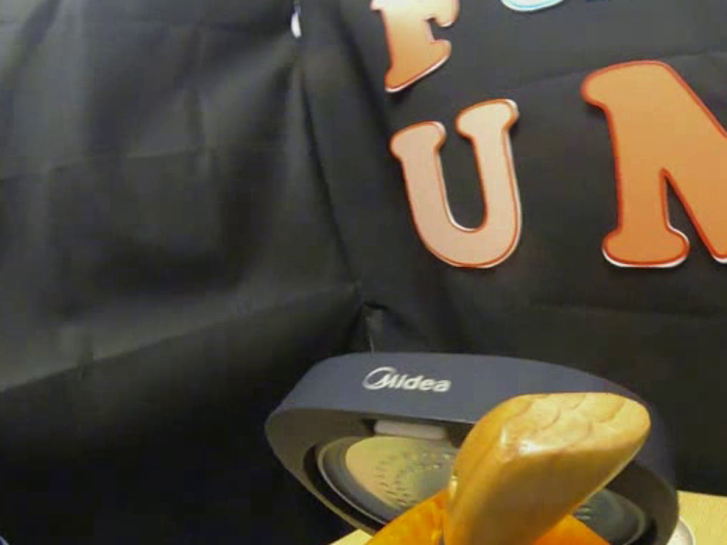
point x=99, y=400 z-depth = 77.8 cm.
3D distance between the cooker lid at x=432, y=407 and point x=428, y=143 = 67.8 cm.
less depth (the cooker lid at x=432, y=407 vs point x=629, y=316) = The cooker lid at x=432, y=407.
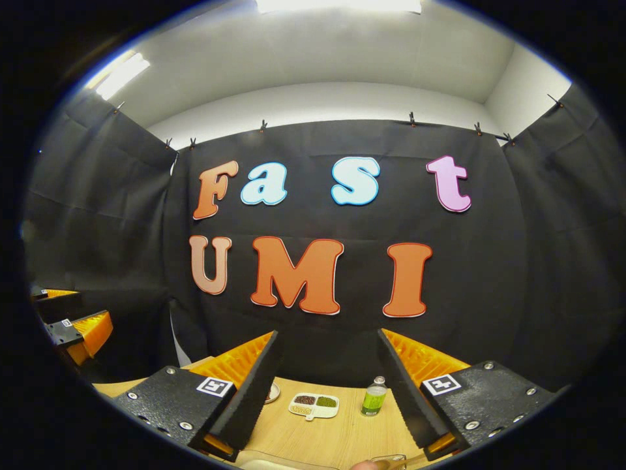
point x=164, y=185 z-depth = 96.9 cm.
3D distance between point x=308, y=147 and point x=413, y=206 = 55.2 cm.
less depth (point x=308, y=147 vs point x=413, y=206) = Point x=413, y=206.
